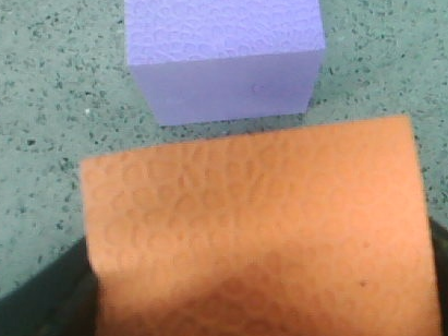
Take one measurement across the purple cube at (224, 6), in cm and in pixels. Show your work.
Real span ≈ 5.9 cm
Edges: (125, 13), (317, 1)
Span in the image = √((317 − 125)² + (13 − 1)²) = 192 px
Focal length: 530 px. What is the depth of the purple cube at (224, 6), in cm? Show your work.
Distance = focal length × real span ÷ span in the image = 530 × 5.9 ÷ 192 = 16.3 cm
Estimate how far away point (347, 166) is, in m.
0.096
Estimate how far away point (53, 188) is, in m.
0.208
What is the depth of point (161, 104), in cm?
19.2
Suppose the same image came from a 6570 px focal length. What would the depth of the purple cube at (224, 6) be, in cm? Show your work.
Distance = focal length × real span ÷ span in the image = 6570 × 5.9 ÷ 192 = 201.9 cm
